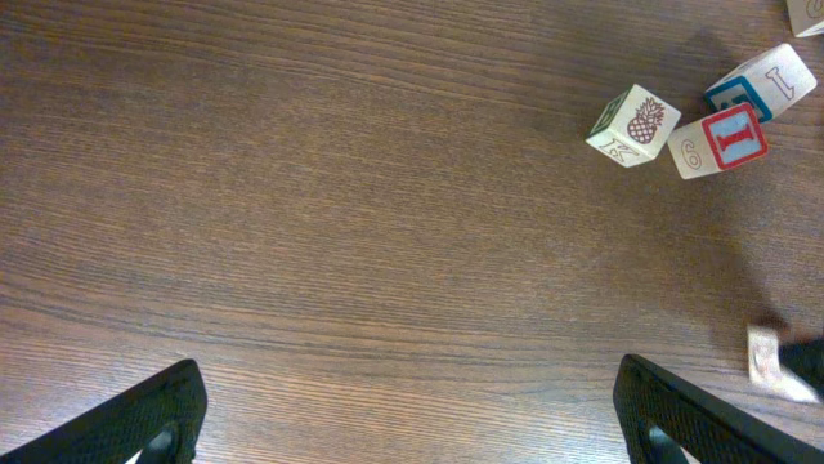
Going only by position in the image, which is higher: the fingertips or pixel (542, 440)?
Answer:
The fingertips are higher in the image.
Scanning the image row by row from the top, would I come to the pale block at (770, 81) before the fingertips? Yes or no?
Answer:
Yes.
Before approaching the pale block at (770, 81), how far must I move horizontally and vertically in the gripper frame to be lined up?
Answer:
Shift 0.194 m right and 0.047 m up.
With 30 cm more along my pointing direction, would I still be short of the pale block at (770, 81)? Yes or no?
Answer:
No
